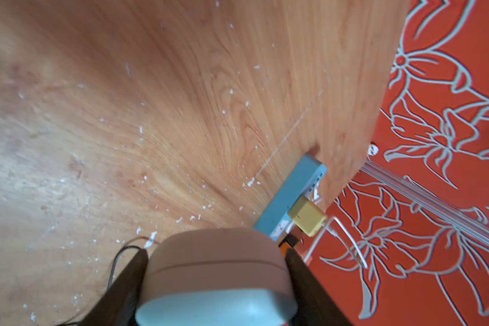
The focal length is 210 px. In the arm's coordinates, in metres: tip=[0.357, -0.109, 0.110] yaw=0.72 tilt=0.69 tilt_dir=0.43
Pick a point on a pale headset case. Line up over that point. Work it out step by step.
Pale headset case: at (217, 271)
Going straight down, the gripper lands at: (215, 259)
Gap right in the image ~ -0.009 m
Gap up in the image ~ 0.025 m (as if seen from straight overhead; perspective puts the point's pixel below the landing spot)
Image right, in the arm's axes = (cos(yaw), sin(yaw)) = (cos(0.72), sin(0.72)) = (0.752, 0.659)
Image up, in the arm's axes = (-sin(yaw), cos(yaw)) = (-0.659, 0.752)
Move = gap right * image right + gap up * image up = -0.009 * (0.752, 0.659) + 0.025 * (-0.659, 0.752) = (-0.023, 0.013) m
Goal = tip + move = (0.357, -0.109) + (-0.023, 0.013) = (0.334, -0.096) m
Length of the move = sqrt((-0.023)**2 + 0.013**2) = 0.026 m
Lined up before the move (within 0.02 m)? 0.026 >= 0.02, so no
